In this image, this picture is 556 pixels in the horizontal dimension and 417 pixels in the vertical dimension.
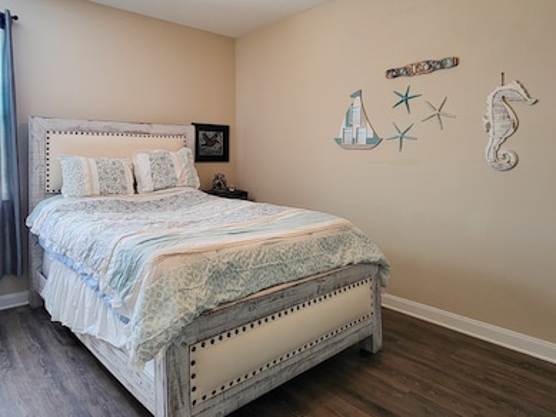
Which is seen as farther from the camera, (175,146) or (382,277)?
(175,146)

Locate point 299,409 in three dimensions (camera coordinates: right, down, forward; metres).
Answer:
(0.08, 0.99, 2.08)

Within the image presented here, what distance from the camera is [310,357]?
7.13 ft

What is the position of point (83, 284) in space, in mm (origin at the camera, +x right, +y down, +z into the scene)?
(-1146, 440, 2104)

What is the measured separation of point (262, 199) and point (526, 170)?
2556 mm

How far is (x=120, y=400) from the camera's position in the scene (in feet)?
6.55

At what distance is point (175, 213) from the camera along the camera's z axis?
8.58ft

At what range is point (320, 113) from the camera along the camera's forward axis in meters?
3.73

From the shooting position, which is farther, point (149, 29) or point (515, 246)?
point (149, 29)

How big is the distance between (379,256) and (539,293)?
107 centimetres

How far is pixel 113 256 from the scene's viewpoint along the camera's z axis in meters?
1.71

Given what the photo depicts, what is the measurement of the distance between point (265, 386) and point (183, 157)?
91.8 inches

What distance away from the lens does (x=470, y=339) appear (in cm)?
301

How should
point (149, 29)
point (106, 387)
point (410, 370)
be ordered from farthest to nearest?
point (149, 29) > point (410, 370) > point (106, 387)

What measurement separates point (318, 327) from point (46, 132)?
8.69 feet

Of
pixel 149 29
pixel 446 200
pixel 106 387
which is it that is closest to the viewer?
pixel 106 387

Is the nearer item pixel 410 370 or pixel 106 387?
pixel 106 387

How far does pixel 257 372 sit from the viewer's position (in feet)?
6.17

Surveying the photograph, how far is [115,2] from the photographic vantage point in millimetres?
3187

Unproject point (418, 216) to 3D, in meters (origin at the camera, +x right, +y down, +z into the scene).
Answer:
(1.09, 0.03, 3.24)

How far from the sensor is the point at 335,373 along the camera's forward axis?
2429mm

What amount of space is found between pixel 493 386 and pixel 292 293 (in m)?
1.31

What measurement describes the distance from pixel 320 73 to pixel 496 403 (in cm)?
281
